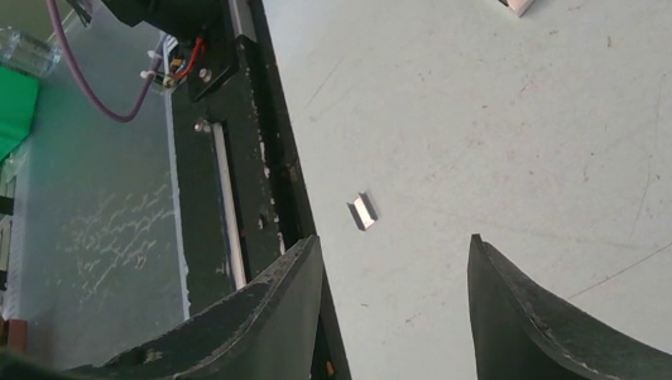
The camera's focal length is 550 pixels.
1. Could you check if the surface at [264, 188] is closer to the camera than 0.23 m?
no
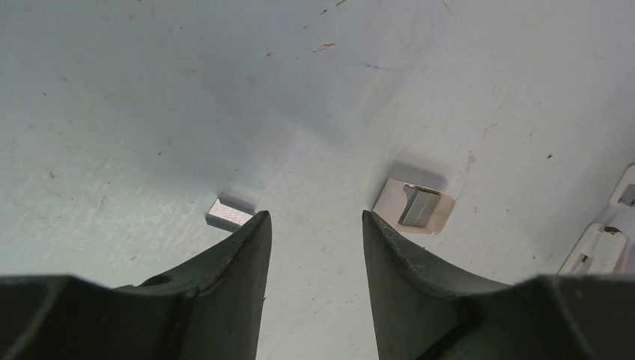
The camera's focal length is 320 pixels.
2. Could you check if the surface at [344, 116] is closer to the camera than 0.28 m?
yes
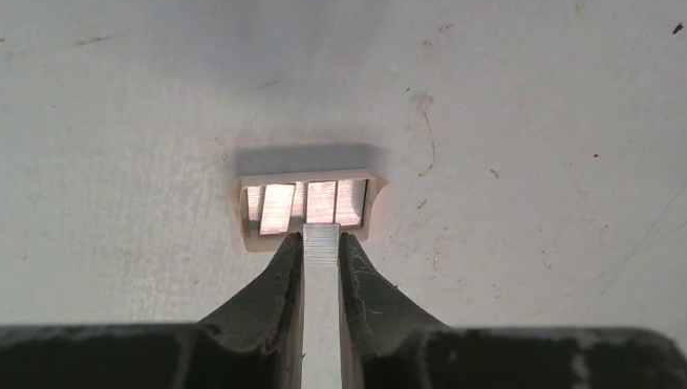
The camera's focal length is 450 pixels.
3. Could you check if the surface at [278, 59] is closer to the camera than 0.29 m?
yes
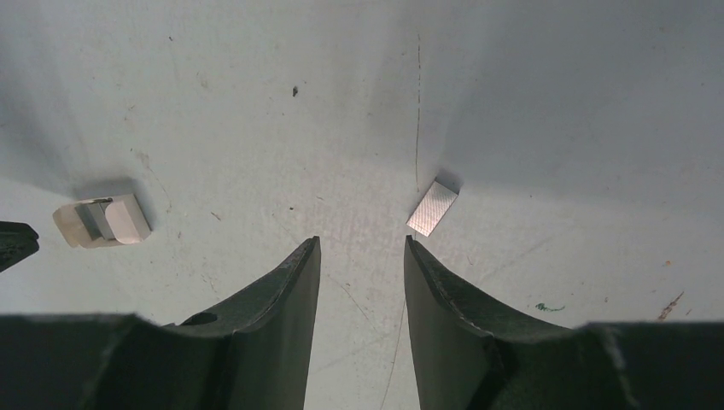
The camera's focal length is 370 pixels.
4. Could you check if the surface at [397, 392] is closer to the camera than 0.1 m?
no
